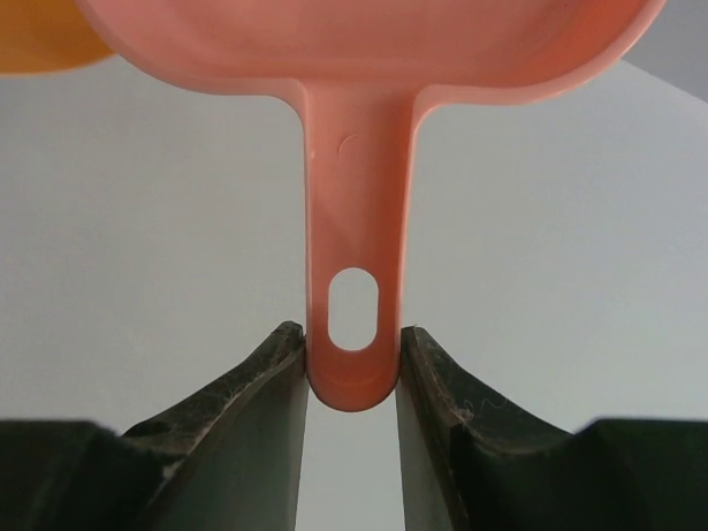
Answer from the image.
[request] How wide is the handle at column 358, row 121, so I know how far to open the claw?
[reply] 1.0 in
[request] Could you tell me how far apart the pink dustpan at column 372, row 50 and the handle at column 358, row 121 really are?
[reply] 1.1 in
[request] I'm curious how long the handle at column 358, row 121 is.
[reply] 3.2 in
